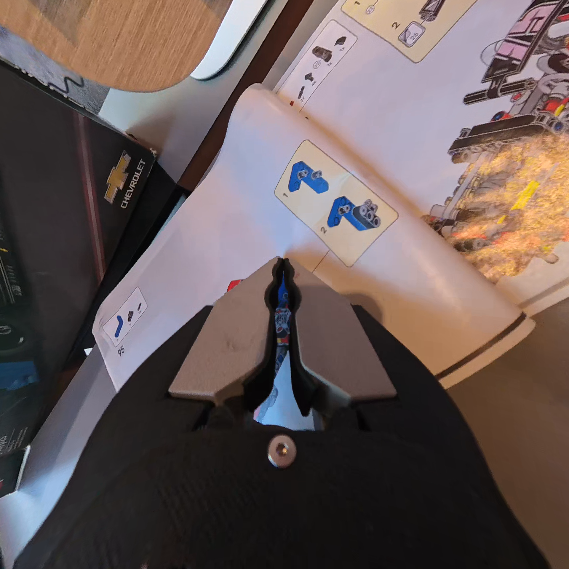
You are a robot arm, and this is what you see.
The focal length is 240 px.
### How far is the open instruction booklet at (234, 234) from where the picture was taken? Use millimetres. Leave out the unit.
151

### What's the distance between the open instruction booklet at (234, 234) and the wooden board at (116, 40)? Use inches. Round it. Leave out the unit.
4

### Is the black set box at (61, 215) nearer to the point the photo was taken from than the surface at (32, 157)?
No.

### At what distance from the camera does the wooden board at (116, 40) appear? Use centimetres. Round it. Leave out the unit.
10

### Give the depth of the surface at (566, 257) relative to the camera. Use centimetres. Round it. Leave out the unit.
10

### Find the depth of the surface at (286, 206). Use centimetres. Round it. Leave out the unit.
13

